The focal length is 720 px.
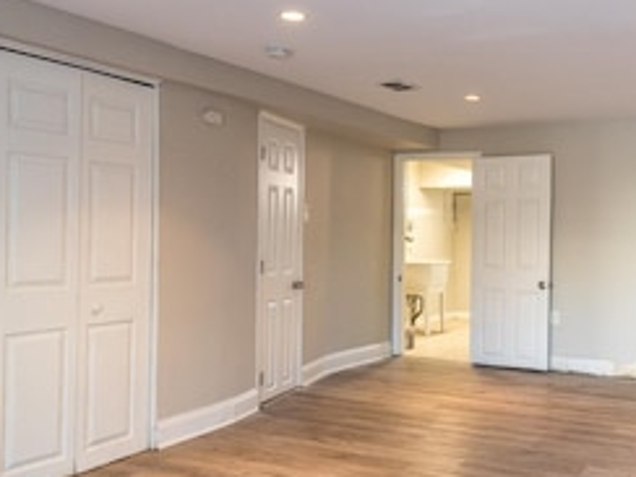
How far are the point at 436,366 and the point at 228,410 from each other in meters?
2.58

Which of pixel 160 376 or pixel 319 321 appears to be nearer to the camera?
pixel 160 376

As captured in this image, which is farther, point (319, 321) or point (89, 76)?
point (319, 321)

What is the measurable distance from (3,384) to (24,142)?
1.21 metres

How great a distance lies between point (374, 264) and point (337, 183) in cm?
102

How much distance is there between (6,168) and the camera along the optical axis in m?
3.89

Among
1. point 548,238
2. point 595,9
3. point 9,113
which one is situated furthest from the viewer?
point 548,238

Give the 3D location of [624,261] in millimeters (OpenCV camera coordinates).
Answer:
(2850, 220, 6230)

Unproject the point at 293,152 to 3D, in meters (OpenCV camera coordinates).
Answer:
(-0.15, -0.70, 5.95)

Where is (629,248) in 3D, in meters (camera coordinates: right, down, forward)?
(2.89, 0.10, 6.21)

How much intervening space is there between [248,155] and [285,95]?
0.50 m

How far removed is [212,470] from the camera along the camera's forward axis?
4187 mm

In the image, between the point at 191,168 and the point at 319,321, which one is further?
the point at 319,321

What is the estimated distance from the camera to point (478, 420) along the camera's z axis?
195 inches

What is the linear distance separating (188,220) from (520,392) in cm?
300

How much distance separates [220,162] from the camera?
5.05m

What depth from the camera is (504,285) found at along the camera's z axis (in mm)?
6856

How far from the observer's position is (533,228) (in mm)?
6707

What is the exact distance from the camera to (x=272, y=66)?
4.81m

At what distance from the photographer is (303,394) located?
19.6 ft

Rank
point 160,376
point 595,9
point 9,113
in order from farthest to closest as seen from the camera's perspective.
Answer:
1. point 160,376
2. point 9,113
3. point 595,9

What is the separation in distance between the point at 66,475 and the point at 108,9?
96.4 inches

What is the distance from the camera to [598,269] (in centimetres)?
638
